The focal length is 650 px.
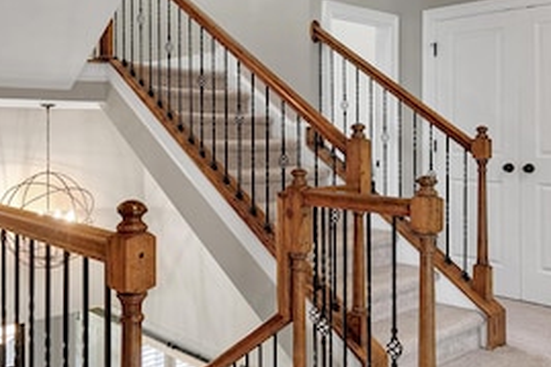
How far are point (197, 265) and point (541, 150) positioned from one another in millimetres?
2570

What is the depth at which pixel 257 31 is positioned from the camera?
15.9 ft

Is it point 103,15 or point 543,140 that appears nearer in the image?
point 103,15

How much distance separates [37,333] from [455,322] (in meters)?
4.10

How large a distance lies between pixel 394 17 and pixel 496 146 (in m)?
1.24

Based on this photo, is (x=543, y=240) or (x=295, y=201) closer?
(x=295, y=201)

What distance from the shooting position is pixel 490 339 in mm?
3664

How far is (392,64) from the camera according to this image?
204 inches

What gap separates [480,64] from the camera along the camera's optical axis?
477cm

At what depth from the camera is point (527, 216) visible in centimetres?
463

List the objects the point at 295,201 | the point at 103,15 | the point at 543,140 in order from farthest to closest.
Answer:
the point at 543,140 > the point at 103,15 > the point at 295,201

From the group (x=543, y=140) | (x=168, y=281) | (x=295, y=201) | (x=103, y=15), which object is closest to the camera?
(x=295, y=201)

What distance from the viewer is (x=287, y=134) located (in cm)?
478

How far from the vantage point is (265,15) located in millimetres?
4783

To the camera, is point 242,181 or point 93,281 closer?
point 242,181

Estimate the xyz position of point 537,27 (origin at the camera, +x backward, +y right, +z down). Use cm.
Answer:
(-449, 169, -104)

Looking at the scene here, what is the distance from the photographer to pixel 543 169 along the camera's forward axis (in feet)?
14.9

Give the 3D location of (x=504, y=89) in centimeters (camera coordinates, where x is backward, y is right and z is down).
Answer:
(-468, 154, -66)

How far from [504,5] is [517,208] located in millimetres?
1373

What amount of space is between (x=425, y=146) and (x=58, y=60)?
273cm

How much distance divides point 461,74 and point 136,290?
399 cm

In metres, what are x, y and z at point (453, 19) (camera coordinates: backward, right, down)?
(-4.86, 1.26, -1.20)

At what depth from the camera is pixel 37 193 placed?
533 cm
